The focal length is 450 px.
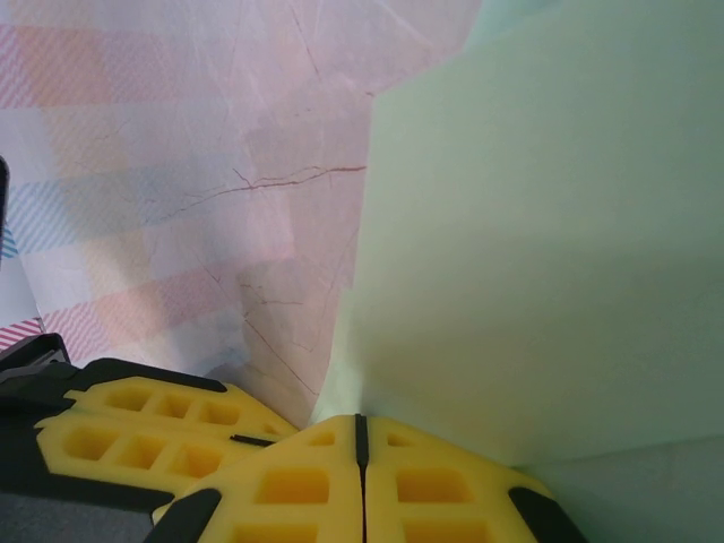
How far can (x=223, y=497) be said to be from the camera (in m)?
0.062

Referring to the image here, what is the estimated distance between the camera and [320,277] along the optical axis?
0.092 meters

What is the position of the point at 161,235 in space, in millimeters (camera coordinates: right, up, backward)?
(-67, 13, -153)

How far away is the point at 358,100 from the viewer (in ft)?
0.229

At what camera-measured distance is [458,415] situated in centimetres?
7.5

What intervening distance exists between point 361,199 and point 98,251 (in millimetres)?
200

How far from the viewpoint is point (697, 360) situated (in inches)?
1.84

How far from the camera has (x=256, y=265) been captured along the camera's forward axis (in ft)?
0.361

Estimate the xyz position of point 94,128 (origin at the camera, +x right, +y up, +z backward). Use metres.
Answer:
(-0.102, 0.056, -0.171)

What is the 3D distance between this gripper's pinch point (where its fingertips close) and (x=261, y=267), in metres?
0.047

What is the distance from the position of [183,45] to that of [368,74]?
0.061m

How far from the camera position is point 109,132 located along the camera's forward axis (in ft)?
0.525

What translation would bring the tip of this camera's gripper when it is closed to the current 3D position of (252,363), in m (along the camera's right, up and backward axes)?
(-0.032, 0.009, -0.036)

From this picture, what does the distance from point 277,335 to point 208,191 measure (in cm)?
4.2

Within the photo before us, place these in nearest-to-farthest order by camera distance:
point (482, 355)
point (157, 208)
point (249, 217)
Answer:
point (482, 355), point (249, 217), point (157, 208)

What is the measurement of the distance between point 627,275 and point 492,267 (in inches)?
0.66

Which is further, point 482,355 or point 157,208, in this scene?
point 157,208

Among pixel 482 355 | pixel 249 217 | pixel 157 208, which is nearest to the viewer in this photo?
pixel 482 355

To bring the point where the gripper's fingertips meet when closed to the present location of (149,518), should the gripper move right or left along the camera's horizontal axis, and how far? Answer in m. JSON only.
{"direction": "left", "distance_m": 0.041}

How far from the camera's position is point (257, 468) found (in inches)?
2.72

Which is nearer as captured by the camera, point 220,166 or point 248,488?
point 248,488

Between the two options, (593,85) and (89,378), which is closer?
(593,85)

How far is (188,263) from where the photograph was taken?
0.466ft

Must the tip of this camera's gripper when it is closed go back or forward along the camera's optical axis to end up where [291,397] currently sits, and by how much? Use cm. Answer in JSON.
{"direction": "forward", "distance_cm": 2.5}

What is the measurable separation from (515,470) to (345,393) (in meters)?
0.041

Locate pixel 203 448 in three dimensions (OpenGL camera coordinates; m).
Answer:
(-0.036, -0.041, -0.104)

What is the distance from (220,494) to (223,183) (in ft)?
0.238
